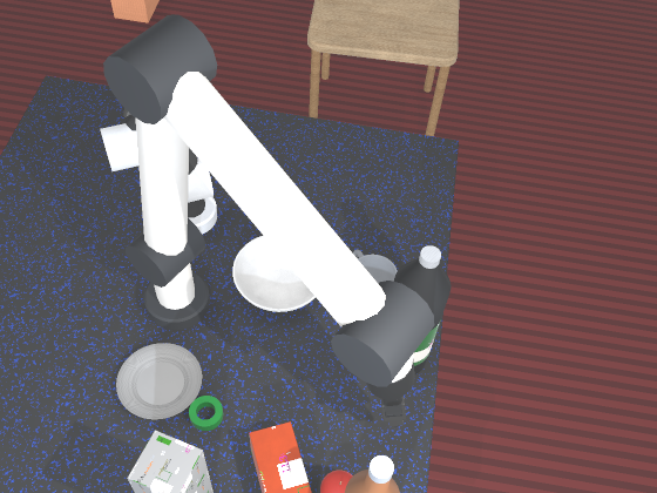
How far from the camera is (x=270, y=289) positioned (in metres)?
1.39

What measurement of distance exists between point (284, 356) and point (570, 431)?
1033 millimetres

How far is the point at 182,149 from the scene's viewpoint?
969 mm

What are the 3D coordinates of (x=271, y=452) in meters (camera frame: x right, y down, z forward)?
(-0.088, 0.317, 1.125)

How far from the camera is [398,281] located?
1124 mm

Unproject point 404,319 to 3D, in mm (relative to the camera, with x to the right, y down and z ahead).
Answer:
(89, 86, 861)

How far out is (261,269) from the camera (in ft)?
4.62

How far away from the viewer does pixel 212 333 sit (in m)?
1.33

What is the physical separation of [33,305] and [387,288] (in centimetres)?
76.1

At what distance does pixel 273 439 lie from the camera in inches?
44.78

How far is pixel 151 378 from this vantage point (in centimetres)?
126.5

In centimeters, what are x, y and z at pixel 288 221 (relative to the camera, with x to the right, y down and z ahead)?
(-4.6, -2.9, 85.2)

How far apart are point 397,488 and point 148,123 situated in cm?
57.1

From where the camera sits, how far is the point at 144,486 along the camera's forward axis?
3.176 feet

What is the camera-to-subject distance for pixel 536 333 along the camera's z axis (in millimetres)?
2146
